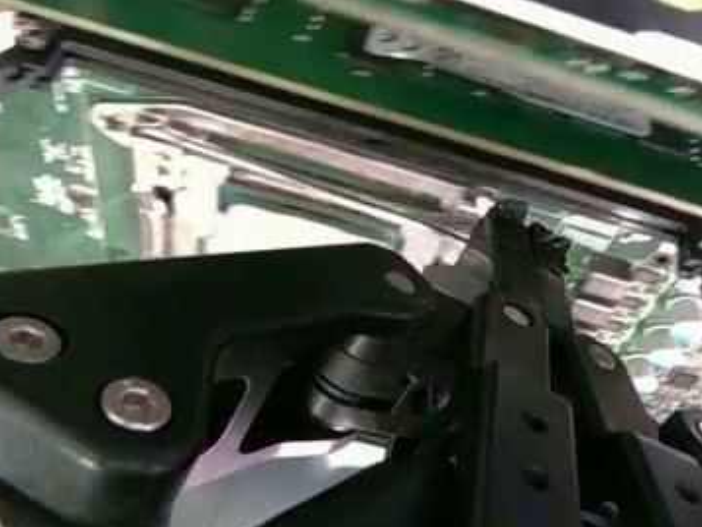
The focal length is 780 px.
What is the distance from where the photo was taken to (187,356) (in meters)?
0.082

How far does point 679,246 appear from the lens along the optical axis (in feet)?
0.520

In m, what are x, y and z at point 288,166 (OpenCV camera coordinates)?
(-0.013, -0.021, 0.175)

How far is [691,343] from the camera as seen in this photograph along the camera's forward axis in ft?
0.626

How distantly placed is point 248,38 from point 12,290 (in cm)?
5.8

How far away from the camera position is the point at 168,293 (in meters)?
0.090

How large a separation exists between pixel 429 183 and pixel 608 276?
0.046 meters

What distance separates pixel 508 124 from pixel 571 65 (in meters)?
0.058

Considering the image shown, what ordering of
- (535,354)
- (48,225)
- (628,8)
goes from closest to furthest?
(628,8), (535,354), (48,225)

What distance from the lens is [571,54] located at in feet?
0.207

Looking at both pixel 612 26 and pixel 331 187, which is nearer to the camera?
pixel 612 26

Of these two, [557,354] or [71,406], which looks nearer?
[71,406]

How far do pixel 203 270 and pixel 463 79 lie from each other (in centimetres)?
5.5

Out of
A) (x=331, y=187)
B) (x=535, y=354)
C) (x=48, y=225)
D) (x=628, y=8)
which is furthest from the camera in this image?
(x=48, y=225)

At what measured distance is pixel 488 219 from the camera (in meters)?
0.150

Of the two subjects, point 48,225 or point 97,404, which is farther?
point 48,225

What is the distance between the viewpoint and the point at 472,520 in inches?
2.76

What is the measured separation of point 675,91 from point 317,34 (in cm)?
7.3

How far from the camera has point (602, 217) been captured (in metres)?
0.160

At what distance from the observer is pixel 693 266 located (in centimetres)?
15.3

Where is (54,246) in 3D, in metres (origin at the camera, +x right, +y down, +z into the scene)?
(-0.078, -0.004, 0.220)

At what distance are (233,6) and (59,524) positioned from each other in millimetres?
83

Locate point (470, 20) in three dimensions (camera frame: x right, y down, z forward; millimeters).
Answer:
(10, -20, 63)
